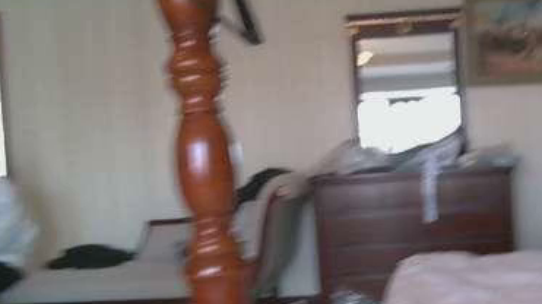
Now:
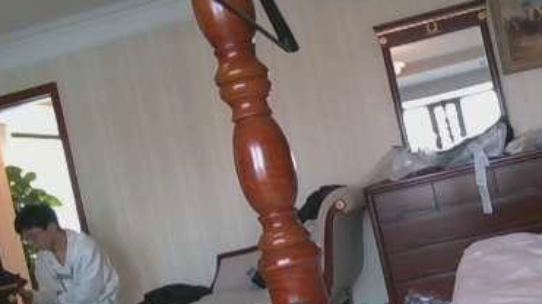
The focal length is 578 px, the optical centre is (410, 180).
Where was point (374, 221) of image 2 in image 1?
[315, 212]
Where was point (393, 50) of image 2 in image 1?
[362, 42]
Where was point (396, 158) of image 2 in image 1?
[347, 152]
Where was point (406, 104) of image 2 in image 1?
[367, 95]
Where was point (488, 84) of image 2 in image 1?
[453, 88]
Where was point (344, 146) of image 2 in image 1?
[296, 131]
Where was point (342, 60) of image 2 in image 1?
[308, 43]
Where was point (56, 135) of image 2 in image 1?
out of view
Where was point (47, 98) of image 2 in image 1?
out of view
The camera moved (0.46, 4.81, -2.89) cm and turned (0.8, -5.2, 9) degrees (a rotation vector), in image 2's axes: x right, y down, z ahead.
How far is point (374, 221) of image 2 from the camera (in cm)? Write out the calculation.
Same point in image 1: (315, 212)
Lens distortion: small
Without the rotation = (315, 212) rotated by (-0.8, 5.2, -9) degrees = (375, 230)
Shift in y = 230 − 221 = 9 px, too small to triangulate
Estimated depth ≈ 339.4 cm
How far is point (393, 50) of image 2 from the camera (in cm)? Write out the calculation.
Same point in image 1: (362, 42)
Lens distortion: small
Without the rotation = (362, 42) rotated by (-0.8, 5.2, -9) degrees = (394, 56)
Shift in y = 56 − 50 = 6 px, too small to triangulate
Estimated depth ≈ 378.2 cm
